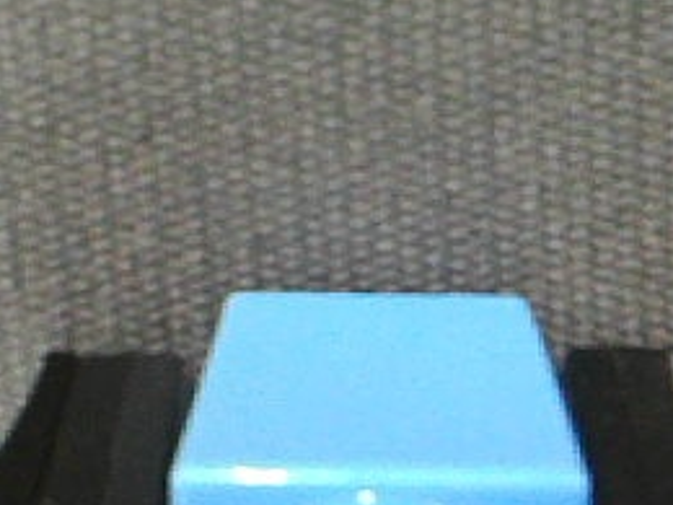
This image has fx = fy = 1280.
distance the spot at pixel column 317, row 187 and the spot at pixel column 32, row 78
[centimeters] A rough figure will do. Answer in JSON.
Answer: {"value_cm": 3}
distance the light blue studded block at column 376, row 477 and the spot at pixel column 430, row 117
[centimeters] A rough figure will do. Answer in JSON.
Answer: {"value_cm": 4}
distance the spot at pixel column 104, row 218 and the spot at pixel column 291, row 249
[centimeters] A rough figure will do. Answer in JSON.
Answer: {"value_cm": 2}
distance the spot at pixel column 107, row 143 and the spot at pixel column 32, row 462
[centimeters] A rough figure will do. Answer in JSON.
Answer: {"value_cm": 4}
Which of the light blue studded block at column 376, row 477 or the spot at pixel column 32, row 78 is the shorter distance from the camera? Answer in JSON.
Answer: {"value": "light blue studded block at column 376, row 477"}
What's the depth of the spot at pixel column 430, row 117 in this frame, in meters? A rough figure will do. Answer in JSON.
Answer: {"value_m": 0.12}
